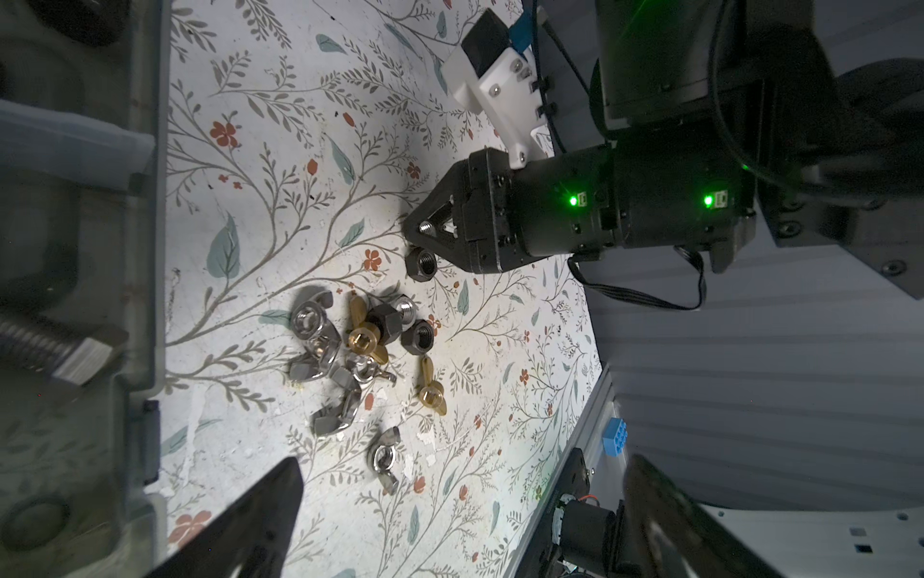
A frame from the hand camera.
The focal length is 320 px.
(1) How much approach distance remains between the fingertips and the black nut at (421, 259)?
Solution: 18.5cm.
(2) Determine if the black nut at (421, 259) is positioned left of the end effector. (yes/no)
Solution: Yes.
